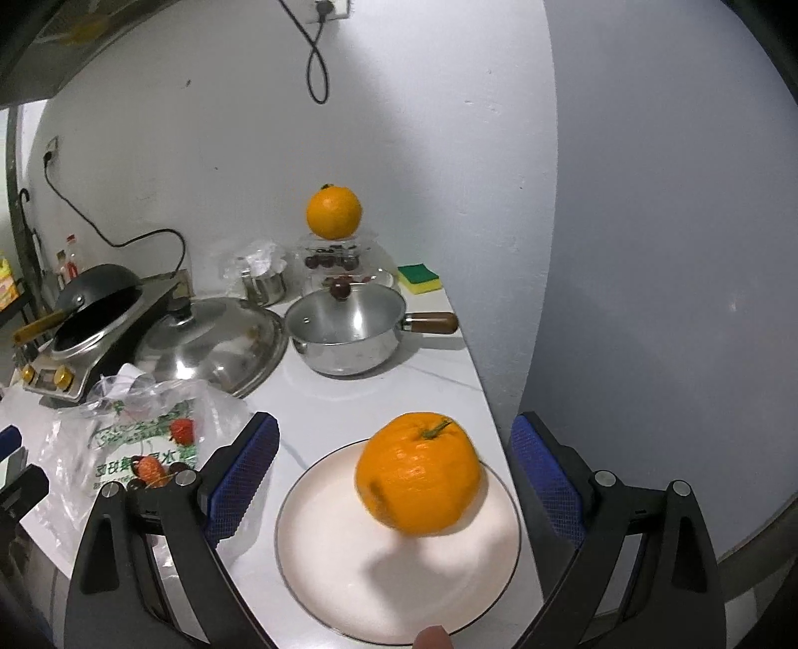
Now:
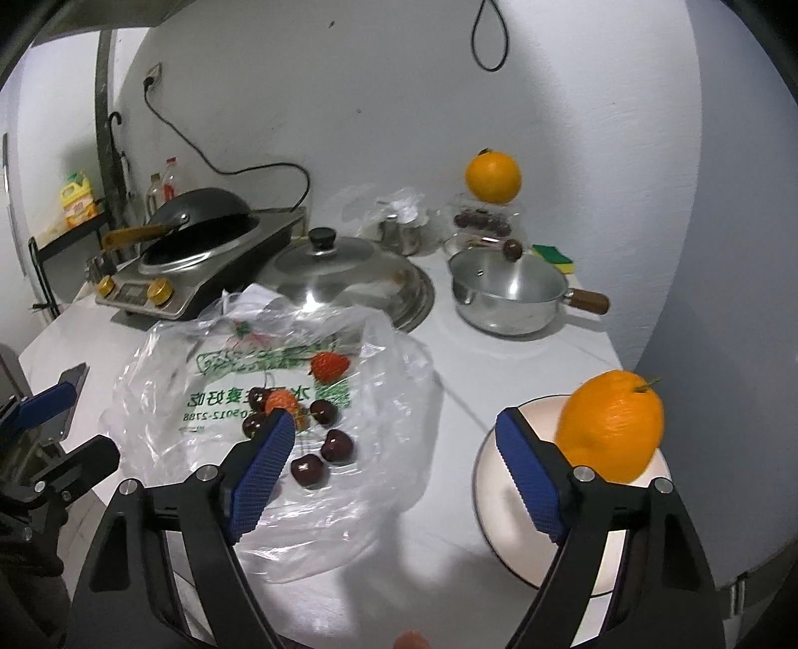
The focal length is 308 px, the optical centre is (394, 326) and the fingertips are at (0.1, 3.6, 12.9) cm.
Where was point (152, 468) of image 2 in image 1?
[74, 530]
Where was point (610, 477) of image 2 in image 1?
[411, 529]
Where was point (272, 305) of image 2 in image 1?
[135, 383]
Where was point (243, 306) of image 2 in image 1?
[116, 386]
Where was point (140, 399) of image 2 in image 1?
[55, 475]
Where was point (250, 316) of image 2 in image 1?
[121, 396]
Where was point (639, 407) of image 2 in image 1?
[424, 456]
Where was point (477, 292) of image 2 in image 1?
[303, 341]
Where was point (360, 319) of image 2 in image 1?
[195, 390]
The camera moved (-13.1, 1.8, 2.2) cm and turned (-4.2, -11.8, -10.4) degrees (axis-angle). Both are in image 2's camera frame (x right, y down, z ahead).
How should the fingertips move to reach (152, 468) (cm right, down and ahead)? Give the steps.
Match in image 1: (74, 530)
Lens distortion: too large to triangulate
Depth by eye ~ 19.2 cm
Right of the camera ~ -21.9 cm
Down from the camera ~ 12.9 cm
Offset = (right, down, depth) - fingertips = (-21.9, 12.9, 19.2) - (0.1, 3.6, 12.9) = (-22.0, 9.3, 6.3) cm
Between the fingers? no
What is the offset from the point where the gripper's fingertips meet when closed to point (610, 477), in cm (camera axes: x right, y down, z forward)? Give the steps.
Match in image 1: (411, 529)
Lens distortion: too large to triangulate
Depth by eye ~ 15.8 cm
Right of the camera ~ 15.3 cm
Down from the camera ~ 10.6 cm
Offset = (right, down, depth) - fingertips = (15.3, 10.6, 15.8) - (0.1, 3.6, 12.9) = (15.2, 7.0, 2.9) cm
Between the fingers? no
